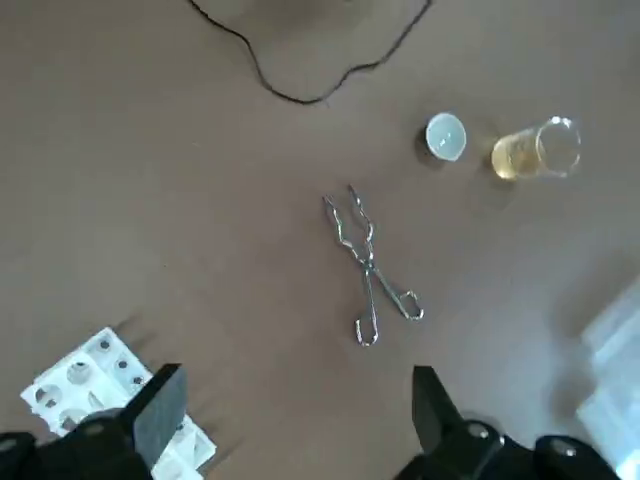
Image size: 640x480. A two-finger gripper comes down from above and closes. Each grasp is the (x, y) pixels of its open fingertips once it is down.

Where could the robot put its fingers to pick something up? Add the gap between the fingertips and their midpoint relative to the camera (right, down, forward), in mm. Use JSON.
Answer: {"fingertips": [[430, 111], [448, 168]], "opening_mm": 89, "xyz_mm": [177, -158, 581]}

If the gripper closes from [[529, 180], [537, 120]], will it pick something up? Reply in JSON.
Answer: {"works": true}

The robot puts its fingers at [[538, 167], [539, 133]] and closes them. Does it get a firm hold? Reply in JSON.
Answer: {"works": false, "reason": "too_narrow"}

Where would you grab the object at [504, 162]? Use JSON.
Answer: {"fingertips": [[534, 120], [543, 181]]}

